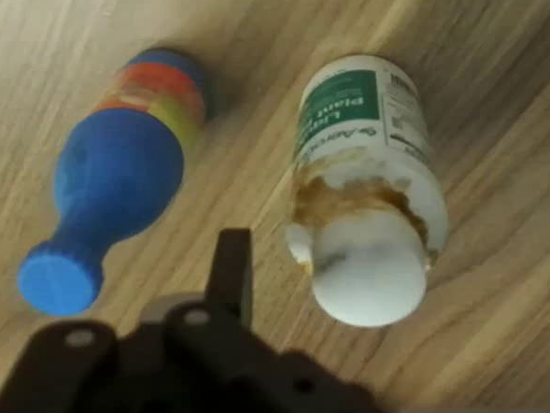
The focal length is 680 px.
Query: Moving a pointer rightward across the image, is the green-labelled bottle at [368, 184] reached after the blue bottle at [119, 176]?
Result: Yes
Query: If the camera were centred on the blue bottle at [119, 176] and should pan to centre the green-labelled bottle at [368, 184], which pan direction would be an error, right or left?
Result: Left
